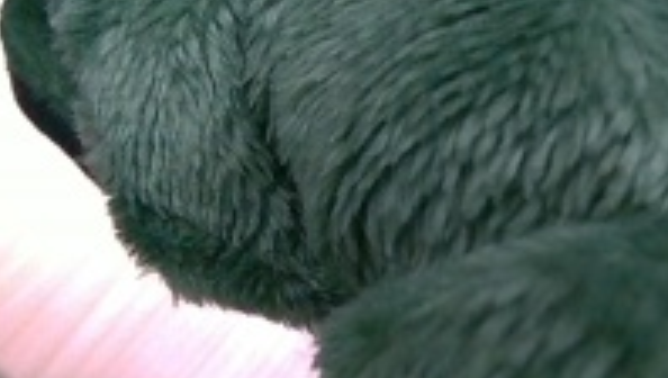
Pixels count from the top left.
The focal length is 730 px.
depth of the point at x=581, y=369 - 57 millimetres
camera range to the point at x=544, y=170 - 66 millimetres
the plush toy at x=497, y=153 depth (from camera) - 67 millimetres
